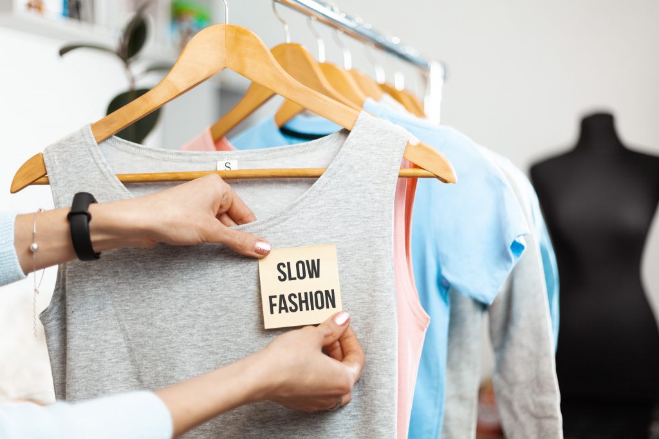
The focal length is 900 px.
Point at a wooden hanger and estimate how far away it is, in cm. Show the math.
Pixel: (245, 63)
Edges: (21, 166), (443, 156)
Apparent size = √((443 - 21)² + (166 - 156)²) = 422 px
True size ≈ 42.9 cm
Distance from the camera = focal length · true size / apparent size = 900 · 42.9 / 422 = 91.5 cm
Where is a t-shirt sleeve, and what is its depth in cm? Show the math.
Pixel: (474, 221)
Edges: (460, 133), (488, 303)
Apparent size = √((488 - 460)² + (303 - 133)²) = 172 px
True size ≈ 19.7 cm
Distance from the camera = focal length · true size / apparent size = 900 · 19.7 / 172 = 103.1 cm
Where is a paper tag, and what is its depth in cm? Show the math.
Pixel: (299, 285)
Edges: (264, 323), (335, 244)
Apparent size = √((335 - 264)² + (323 - 244)²) = 106 px
True size ≈ 10.4 cm
Distance from the camera = focal length · true size / apparent size = 900 · 10.4 / 106 = 88.3 cm
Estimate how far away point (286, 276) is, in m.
0.882
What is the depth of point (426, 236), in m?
1.050
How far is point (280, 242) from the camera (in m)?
0.885
